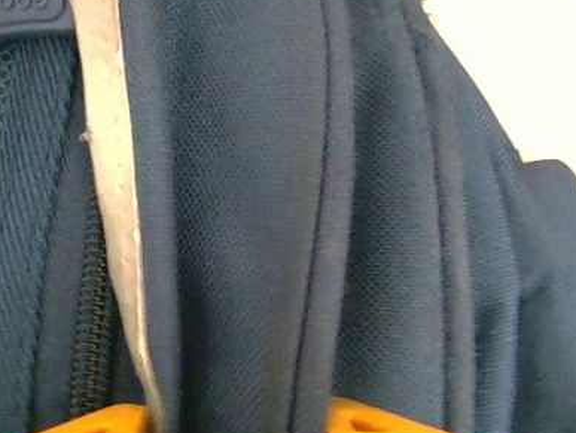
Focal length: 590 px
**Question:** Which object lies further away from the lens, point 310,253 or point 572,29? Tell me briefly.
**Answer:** Point 572,29 is farther.

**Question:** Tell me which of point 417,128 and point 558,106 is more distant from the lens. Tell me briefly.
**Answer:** Point 558,106 sits farther back.

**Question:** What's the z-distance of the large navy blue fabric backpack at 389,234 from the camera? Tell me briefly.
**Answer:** 9.7 centimeters.

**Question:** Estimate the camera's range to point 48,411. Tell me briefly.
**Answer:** Roughly 8.7 centimeters from the viewpoint.

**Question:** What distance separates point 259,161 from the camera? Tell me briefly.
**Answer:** Roughly 9.3 centimeters from the viewpoint.

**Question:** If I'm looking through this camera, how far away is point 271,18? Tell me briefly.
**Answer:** The camera is 9.5 centimeters from point 271,18.

